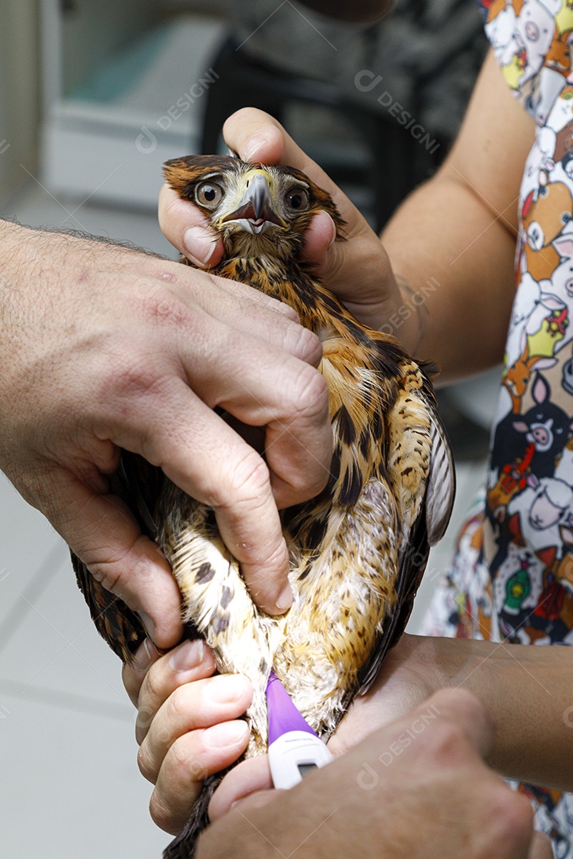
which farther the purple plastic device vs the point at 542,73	The point at 542,73
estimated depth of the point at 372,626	49 centimeters
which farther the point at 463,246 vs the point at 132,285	The point at 463,246
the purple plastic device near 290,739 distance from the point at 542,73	32 centimeters
